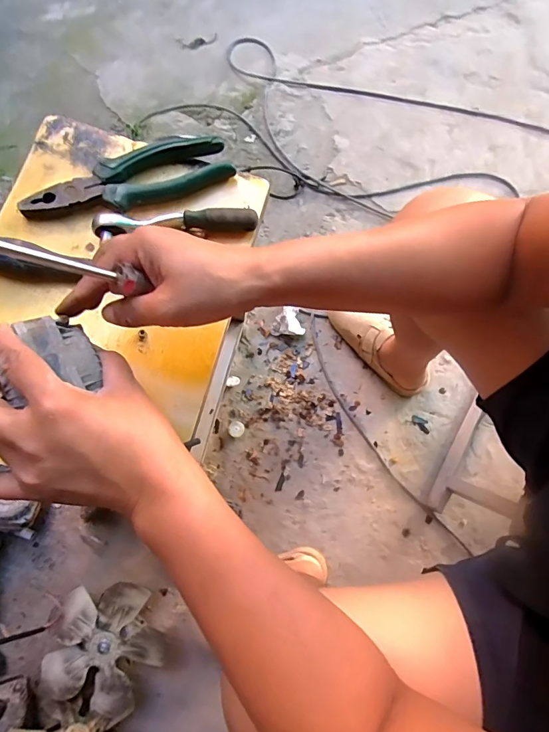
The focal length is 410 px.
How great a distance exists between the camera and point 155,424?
0.267 m

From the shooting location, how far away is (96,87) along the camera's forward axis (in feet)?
3.217

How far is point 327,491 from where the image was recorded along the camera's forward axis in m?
0.765

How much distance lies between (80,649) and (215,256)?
0.670 m

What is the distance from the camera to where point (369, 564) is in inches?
28.99

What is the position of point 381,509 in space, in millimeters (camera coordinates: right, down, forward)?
(198, 267, 762)

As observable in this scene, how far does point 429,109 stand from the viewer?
959mm

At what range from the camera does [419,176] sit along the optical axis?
3.023 feet

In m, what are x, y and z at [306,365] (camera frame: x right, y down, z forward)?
(0.064, -0.001, 0.829)

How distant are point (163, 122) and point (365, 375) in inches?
28.38

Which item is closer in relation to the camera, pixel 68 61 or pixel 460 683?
pixel 460 683

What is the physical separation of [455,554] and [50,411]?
0.767 meters

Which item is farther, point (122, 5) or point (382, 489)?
point (122, 5)

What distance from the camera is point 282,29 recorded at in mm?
1022

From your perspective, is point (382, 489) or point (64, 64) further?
point (64, 64)

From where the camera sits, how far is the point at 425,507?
76.8 cm

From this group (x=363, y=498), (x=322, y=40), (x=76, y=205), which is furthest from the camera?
(x=322, y=40)

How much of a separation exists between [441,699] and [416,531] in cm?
48.9

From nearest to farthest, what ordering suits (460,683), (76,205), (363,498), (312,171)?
1. (460,683)
2. (76,205)
3. (363,498)
4. (312,171)

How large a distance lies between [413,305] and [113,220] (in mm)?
275

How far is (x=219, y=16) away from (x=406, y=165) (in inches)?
23.77

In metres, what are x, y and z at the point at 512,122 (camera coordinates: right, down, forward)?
(0.556, -0.569, 0.958)

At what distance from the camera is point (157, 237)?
27.3cm
